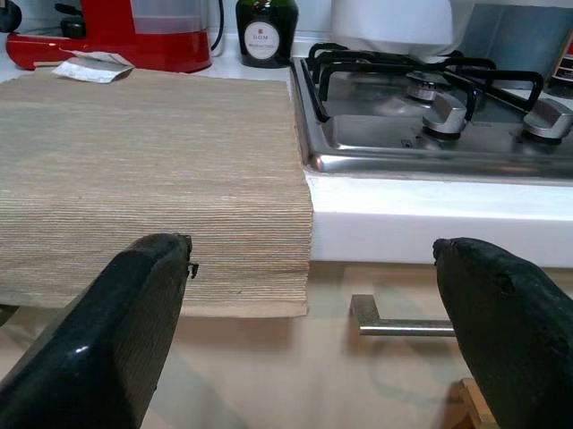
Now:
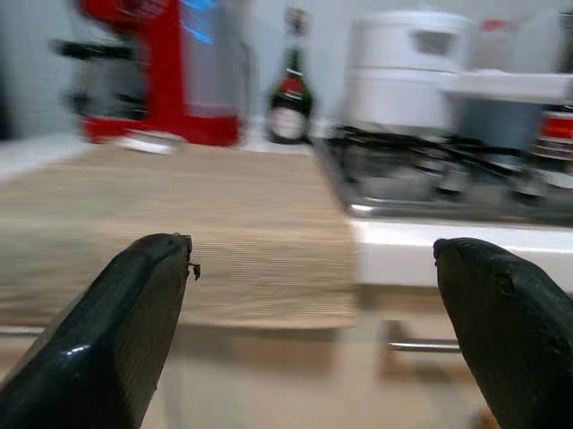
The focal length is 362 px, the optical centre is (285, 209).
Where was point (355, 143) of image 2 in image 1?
[339, 66]
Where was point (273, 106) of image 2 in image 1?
[246, 19]
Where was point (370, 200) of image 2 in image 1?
[342, 148]
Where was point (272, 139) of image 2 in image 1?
[244, 61]
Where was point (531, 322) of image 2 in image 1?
on the gripper
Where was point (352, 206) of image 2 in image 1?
[318, 157]
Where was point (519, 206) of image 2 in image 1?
[532, 153]
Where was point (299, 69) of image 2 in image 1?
out of view
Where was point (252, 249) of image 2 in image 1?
[175, 223]
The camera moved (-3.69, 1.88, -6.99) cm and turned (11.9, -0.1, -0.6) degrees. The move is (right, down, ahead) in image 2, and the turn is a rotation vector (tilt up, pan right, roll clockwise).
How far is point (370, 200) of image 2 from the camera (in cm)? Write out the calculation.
Same point in image 1: (342, 148)
Lens distortion: small
Without the rotation = (342, 148) rotated by (-11.9, 0.1, 0.6) degrees = (342, 224)
Disparity in x = 342 - 370 = -28 px
Pixels from centre = 342 - 285 = 57 px
Depth = (focal length * move right - pixels from centre * move ahead) / disparity = (362 * (-3.69) - 57 * (-6.99)) / (-28) = (-1335.78 - (-398.43)) / (-28) = -937.35 / (-28) = 33.5 cm
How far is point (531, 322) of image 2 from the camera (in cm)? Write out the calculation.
Same point in image 1: it moves with the camera, so can't triangulate
Depth by eye ~ 6.3 cm
